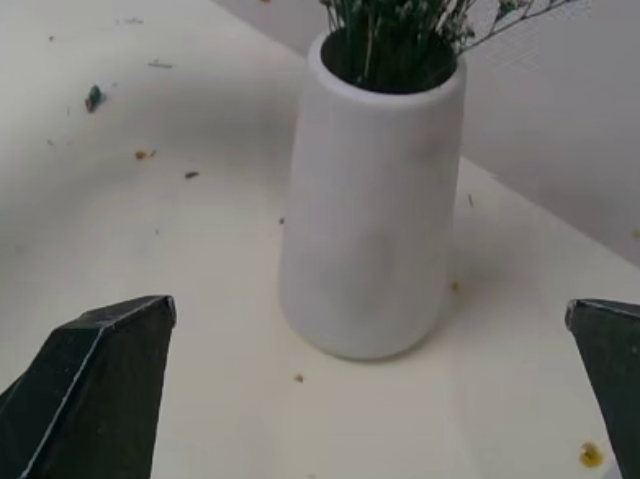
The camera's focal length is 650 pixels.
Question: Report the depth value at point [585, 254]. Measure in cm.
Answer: about 36.7 centimeters

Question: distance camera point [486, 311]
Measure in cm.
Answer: about 33.6 centimeters

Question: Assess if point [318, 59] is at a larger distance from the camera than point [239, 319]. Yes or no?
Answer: no

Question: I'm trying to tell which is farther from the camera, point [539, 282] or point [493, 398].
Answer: point [539, 282]

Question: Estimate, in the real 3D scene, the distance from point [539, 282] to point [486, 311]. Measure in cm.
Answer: about 3.9 centimeters

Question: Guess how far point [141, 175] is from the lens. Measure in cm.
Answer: about 39.0 centimeters

